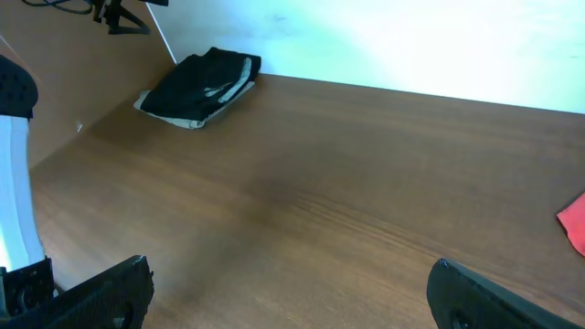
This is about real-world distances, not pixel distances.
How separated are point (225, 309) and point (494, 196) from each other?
47.8 centimetres

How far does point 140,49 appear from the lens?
1.03 m

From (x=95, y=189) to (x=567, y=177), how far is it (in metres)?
0.96

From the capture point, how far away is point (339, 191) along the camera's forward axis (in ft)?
1.86

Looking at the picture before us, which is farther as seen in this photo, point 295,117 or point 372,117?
point 295,117

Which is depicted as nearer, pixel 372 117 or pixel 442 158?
pixel 442 158

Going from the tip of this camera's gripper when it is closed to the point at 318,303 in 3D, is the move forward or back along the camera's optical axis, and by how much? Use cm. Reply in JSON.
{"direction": "forward", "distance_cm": 33.6}

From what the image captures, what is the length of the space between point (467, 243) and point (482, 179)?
13.9 centimetres

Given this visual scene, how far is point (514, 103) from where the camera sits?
639 mm

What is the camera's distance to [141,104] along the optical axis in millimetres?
889

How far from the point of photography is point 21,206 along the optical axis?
38.1 cm

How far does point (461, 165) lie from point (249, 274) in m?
0.43

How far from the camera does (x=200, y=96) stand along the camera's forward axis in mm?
795

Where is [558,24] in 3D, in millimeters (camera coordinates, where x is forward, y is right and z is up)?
(514, 468, 243)

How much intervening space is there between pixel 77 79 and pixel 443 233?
1.02 m

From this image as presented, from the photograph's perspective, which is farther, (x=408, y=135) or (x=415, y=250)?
(x=408, y=135)

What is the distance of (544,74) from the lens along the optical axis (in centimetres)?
57.4

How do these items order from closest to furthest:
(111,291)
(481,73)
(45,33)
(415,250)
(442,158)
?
(111,291) → (415,250) → (442,158) → (481,73) → (45,33)

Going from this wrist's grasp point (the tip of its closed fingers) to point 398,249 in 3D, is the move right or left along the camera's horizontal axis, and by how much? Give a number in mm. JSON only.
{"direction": "right", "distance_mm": 172}

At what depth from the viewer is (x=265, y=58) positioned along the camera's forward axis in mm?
907

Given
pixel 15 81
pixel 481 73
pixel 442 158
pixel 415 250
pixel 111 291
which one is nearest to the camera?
pixel 111 291

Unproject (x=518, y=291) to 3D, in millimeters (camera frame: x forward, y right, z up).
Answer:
(393, 306, -172)

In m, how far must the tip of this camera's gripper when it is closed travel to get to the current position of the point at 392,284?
0.39

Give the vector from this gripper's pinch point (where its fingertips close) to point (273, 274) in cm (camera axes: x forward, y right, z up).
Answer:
(37.9, -2.6, -14.3)

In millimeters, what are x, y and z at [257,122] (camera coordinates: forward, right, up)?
(770, -84, 107)

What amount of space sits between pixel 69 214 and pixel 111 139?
0.26 meters

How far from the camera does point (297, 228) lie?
1.730ft
